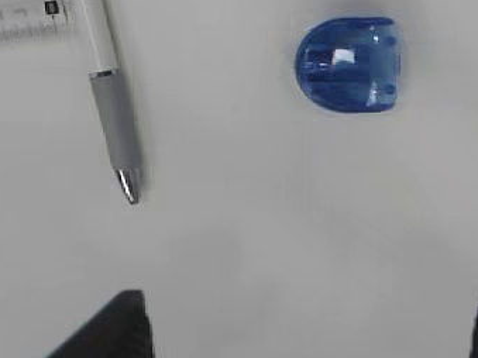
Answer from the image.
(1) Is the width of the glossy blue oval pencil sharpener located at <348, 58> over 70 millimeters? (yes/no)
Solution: no
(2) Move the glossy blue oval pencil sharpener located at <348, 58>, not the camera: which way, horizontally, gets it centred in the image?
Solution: left
